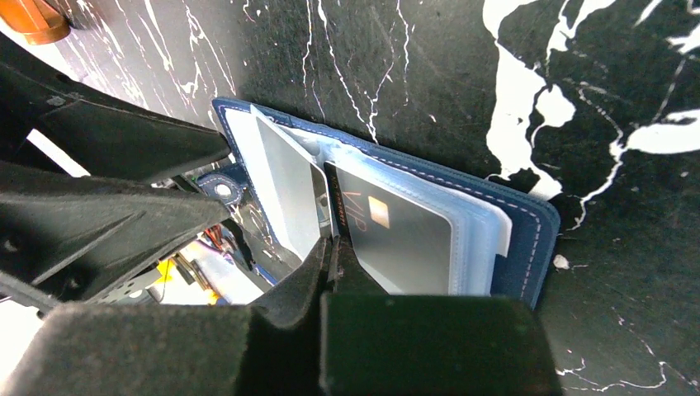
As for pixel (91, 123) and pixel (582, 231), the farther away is pixel (91, 123).
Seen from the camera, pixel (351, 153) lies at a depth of 125mm.
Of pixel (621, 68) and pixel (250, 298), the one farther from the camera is pixel (250, 298).
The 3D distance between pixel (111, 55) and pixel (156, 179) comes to 169mm.
